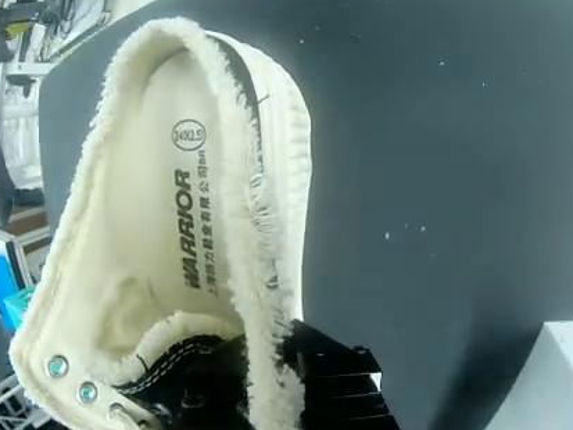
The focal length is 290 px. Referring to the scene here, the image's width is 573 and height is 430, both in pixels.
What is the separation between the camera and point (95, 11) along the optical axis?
1107 mm

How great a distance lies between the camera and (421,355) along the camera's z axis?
0.255 meters

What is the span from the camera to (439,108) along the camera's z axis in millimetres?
200

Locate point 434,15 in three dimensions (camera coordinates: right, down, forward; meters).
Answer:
(0.123, -0.165, 0.178)

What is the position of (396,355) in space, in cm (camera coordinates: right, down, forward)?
(11.5, 14.6, 26.5)

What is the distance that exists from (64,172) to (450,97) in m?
0.538

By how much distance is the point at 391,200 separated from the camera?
0.760ft

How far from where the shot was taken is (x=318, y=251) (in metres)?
0.265

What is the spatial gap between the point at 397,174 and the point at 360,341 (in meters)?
0.171

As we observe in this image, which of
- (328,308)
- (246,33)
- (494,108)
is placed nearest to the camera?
(494,108)

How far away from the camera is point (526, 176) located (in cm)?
18.4

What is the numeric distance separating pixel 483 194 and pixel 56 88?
2.041 feet

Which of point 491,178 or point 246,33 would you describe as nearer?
point 491,178

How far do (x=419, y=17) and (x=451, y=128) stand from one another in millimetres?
98

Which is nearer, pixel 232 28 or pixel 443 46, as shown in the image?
pixel 443 46

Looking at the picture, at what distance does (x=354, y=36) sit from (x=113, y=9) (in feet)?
5.706

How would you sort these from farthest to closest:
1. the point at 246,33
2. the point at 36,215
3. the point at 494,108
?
1. the point at 36,215
2. the point at 246,33
3. the point at 494,108

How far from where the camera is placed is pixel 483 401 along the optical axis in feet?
0.784

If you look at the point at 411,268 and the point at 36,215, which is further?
the point at 36,215

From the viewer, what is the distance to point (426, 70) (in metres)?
0.195

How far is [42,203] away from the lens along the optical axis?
0.862 m

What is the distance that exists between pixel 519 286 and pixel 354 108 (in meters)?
0.224

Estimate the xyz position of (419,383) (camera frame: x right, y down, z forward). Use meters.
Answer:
(0.149, 0.187, 0.263)
